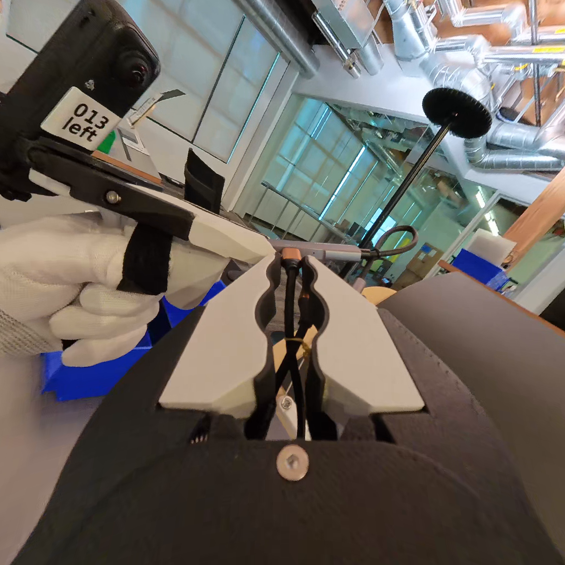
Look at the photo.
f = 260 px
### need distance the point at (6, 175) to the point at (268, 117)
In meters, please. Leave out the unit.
5.51

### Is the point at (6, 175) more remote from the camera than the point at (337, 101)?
no

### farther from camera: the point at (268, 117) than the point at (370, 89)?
yes

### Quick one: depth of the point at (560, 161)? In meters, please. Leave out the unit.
2.44

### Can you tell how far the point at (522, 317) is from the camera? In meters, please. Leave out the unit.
0.40

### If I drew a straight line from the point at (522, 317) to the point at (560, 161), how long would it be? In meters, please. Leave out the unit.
3.32

